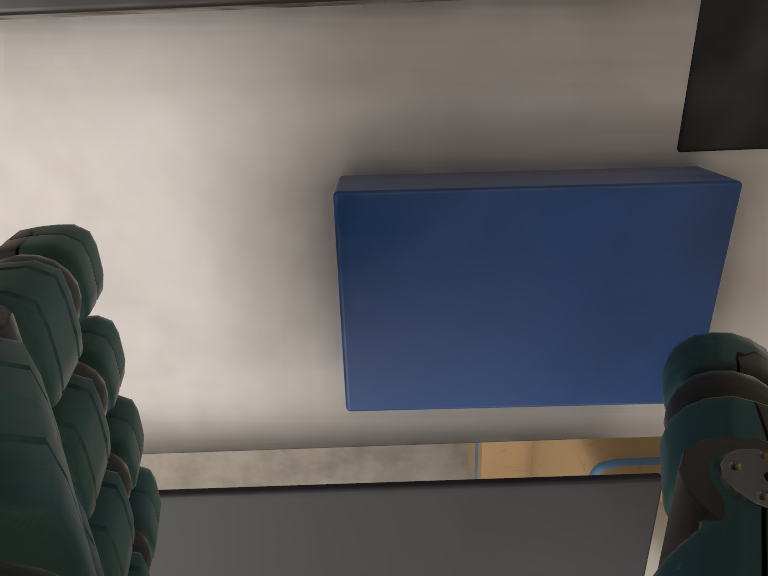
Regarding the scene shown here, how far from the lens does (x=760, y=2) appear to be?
19.1 cm

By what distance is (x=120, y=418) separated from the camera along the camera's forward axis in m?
0.167

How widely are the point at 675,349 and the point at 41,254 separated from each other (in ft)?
0.582

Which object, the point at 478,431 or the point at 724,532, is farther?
the point at 478,431

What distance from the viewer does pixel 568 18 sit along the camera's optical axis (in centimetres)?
19.4

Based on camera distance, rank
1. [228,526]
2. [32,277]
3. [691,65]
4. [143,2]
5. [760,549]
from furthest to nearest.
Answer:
[228,526], [691,65], [143,2], [32,277], [760,549]

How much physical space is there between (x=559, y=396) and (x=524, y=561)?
0.093 metres

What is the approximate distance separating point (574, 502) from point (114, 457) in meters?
0.189

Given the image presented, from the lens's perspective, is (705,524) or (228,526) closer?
(705,524)

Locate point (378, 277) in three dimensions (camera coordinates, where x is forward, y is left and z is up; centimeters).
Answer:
(19.9, 0.2, 0.4)

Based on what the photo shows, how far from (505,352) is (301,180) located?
4.07 inches

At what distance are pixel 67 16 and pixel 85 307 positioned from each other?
0.357 feet

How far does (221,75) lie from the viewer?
201mm

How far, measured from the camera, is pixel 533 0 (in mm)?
192

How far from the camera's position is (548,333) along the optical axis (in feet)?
0.684

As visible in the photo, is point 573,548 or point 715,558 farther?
point 573,548

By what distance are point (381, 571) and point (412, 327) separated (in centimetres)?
13.1

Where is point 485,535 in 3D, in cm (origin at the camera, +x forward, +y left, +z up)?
(25.2, -4.6, -11.3)

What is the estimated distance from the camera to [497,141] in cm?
21.0

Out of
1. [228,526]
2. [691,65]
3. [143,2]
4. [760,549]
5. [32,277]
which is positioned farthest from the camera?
[228,526]

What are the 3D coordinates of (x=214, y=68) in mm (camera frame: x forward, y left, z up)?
(200, 61, 79)

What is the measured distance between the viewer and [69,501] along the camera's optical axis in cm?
6.0

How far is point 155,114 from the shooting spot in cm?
20.6
